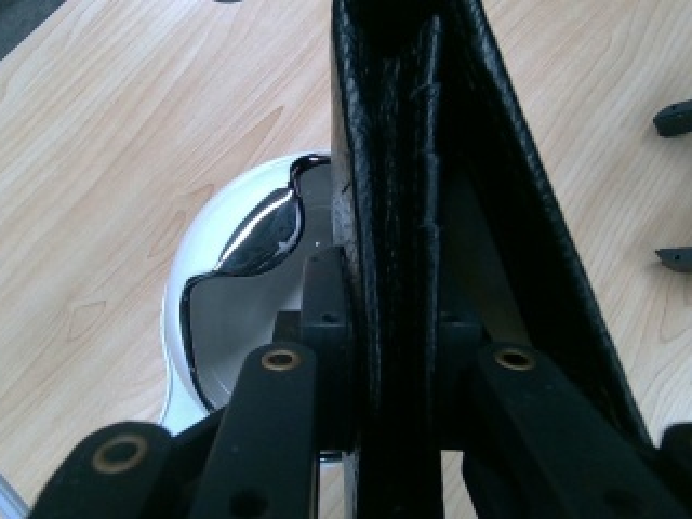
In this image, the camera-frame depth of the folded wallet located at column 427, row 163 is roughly 3.1 in.
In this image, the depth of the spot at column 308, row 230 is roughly 6.9 in.
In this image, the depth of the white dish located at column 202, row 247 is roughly 6.8 in.
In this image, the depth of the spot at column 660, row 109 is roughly 12.5 in.
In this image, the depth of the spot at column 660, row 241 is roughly 11.6 in.
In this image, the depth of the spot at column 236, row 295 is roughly 6.8 in.
